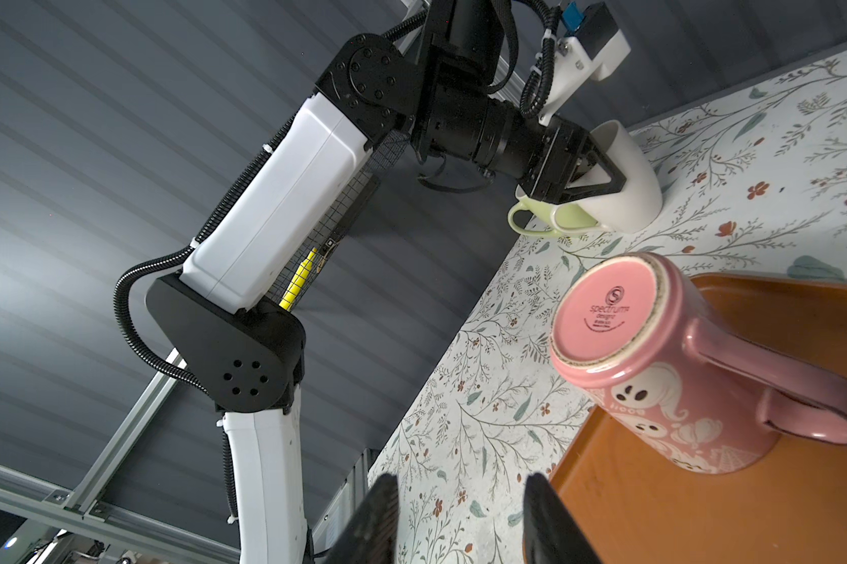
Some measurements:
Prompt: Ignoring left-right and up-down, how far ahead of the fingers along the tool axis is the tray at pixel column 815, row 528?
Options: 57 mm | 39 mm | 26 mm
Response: 39 mm

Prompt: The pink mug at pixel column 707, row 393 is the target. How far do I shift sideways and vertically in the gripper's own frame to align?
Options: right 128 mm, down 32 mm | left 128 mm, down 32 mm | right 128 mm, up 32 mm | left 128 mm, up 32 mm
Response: right 128 mm, down 32 mm

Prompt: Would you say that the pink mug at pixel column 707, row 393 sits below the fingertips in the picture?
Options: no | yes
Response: no

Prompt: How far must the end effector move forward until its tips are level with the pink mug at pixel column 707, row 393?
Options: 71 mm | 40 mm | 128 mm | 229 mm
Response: 71 mm

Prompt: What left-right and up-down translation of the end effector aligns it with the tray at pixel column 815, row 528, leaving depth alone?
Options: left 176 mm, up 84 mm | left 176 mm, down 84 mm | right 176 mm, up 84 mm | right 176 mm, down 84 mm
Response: right 176 mm, down 84 mm

